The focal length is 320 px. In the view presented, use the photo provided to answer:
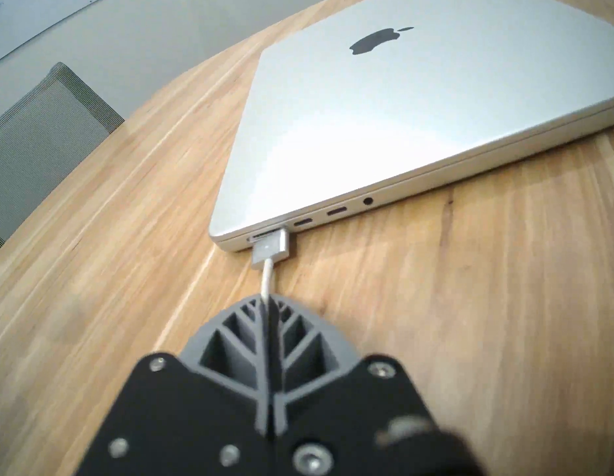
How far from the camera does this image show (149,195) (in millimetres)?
253

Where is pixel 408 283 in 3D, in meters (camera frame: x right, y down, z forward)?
(0.033, 0.015, 0.107)

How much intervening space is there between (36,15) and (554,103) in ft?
7.04

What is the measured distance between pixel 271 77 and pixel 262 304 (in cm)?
21.7

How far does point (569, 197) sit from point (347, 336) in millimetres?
87

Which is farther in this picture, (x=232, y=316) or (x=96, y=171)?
(x=96, y=171)

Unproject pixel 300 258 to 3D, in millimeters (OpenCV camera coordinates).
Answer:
(-2, 8, 133)

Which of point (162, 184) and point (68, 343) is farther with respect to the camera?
point (162, 184)

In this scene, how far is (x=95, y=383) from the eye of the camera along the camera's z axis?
13.3 cm

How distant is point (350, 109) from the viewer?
16.3cm

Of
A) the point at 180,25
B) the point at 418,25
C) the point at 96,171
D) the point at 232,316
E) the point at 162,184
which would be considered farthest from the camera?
the point at 180,25

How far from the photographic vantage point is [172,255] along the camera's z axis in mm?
177

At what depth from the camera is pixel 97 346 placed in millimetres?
151

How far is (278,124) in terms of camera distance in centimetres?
18.6

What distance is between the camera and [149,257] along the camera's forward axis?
0.19 m

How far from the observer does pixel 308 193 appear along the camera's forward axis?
0.431 ft

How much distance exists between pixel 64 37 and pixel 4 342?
195.7 centimetres
